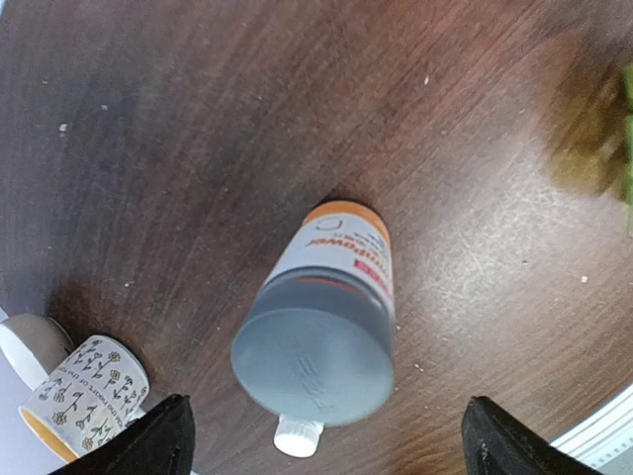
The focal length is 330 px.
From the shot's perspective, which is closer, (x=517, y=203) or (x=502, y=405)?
(x=517, y=203)

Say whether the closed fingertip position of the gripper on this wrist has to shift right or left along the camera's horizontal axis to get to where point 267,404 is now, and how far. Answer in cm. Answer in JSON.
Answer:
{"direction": "left", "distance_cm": 2.1}

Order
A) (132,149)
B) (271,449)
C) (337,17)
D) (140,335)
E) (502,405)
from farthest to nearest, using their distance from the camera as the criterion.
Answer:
(271,449), (140,335), (502,405), (132,149), (337,17)

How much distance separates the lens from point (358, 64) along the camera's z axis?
0.504 ft

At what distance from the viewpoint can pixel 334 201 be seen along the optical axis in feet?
0.605

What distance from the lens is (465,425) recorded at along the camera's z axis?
91mm

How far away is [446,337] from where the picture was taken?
0.691 ft

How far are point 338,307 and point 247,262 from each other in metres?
0.131

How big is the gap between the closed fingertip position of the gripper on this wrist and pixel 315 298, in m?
0.039

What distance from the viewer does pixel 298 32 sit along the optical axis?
151mm

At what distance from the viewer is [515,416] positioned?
23.3 cm

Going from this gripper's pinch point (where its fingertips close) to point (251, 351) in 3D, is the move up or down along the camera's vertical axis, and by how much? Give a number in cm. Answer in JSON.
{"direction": "up", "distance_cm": 2.1}

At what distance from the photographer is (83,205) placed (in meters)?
0.223

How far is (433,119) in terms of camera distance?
0.158 m

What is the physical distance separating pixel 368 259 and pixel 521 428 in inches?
3.21

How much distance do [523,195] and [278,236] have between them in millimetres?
147

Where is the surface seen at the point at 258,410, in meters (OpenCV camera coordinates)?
(-0.062, 0.150, 0.279)

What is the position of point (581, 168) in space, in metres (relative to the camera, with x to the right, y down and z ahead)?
(0.147, -0.045, 0.150)

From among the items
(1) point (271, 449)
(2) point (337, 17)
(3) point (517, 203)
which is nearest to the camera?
(2) point (337, 17)

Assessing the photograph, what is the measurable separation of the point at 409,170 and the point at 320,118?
0.055 meters

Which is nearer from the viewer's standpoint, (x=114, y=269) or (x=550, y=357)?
(x=550, y=357)

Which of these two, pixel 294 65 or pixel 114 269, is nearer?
pixel 294 65

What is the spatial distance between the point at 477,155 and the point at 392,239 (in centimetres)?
6.8

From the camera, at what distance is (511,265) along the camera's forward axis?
18.2cm

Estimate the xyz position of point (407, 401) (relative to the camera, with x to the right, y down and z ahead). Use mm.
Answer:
(65, 122, 241)

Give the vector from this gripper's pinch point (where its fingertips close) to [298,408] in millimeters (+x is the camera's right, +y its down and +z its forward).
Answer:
(-10, 1, 11)

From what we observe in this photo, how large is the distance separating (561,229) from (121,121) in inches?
11.51
